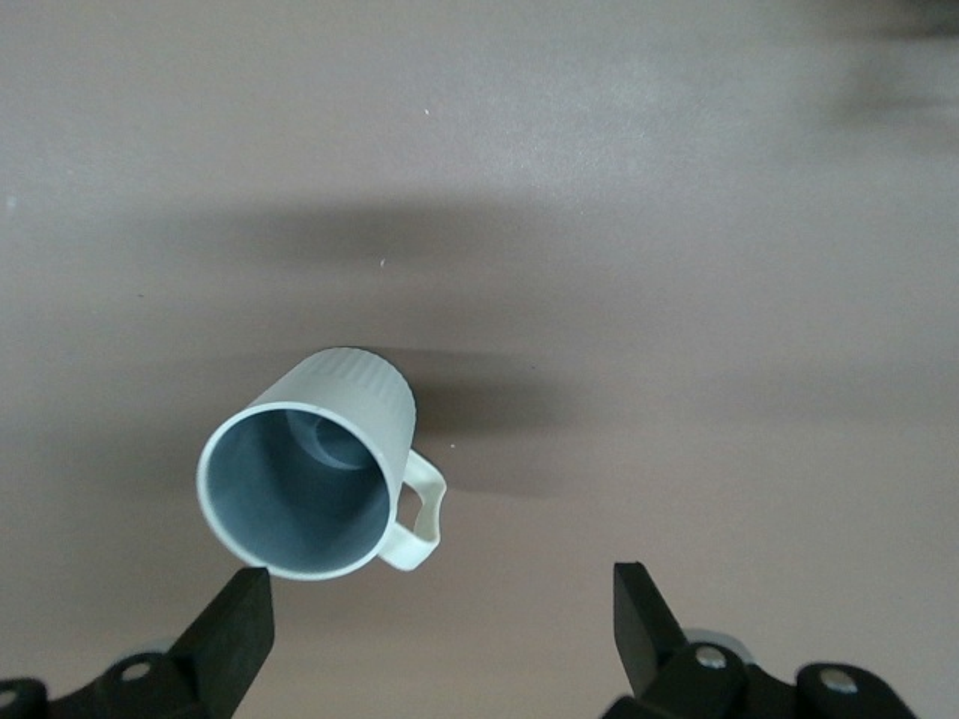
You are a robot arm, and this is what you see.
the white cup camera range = 31.8 cm
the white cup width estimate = 9.5 cm
